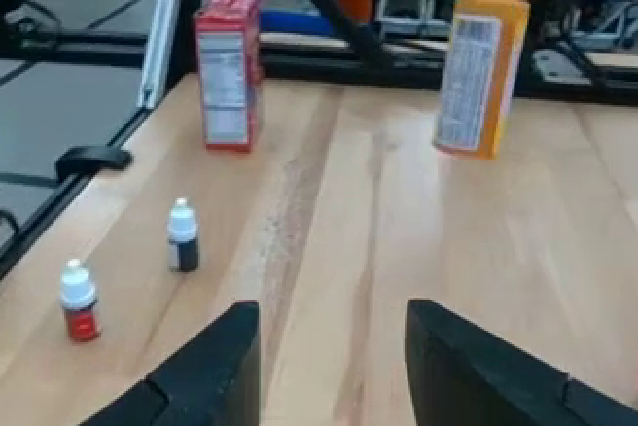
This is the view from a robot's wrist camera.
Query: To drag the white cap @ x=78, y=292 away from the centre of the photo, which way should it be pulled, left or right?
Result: left
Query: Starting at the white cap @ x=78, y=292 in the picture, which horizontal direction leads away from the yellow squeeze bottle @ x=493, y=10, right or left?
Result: left
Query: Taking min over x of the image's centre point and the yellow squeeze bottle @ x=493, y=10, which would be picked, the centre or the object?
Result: the centre
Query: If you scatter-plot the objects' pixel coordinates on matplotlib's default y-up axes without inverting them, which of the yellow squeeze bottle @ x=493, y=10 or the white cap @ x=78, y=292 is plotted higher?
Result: the white cap
